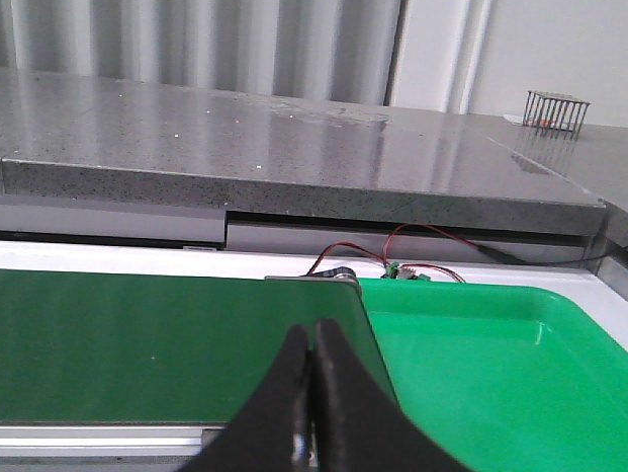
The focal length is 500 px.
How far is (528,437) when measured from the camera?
1.198 ft

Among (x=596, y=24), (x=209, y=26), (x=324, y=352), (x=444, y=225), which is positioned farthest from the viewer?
(x=596, y=24)

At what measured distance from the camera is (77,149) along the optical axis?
1.855 ft

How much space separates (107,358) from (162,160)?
12.31 inches

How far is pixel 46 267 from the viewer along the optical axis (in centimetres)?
50.8

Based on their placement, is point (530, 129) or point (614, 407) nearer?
point (614, 407)

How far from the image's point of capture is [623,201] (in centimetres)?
61.9

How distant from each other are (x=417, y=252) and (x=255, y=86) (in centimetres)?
64.0

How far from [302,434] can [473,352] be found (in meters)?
0.413

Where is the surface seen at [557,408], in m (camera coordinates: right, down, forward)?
(0.190, 0.134, 0.397)

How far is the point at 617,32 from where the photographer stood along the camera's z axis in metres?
1.100

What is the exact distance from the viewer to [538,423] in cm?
37.9

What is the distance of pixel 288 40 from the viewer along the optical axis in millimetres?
1061

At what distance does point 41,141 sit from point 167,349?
39.1 centimetres

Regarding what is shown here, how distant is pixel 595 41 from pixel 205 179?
3.292ft

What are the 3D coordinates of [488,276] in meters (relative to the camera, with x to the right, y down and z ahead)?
(0.207, 0.047, 0.595)

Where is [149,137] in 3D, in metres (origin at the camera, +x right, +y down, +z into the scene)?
(-0.215, -0.128, 0.646)

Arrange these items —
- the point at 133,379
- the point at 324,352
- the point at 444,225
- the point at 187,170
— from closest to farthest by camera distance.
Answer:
the point at 324,352, the point at 133,379, the point at 187,170, the point at 444,225

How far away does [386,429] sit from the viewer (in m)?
0.072

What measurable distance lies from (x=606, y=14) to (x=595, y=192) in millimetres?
674

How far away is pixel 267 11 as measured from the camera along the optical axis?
3.347ft

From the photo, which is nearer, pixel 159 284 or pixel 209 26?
pixel 159 284

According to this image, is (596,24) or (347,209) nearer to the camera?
(347,209)
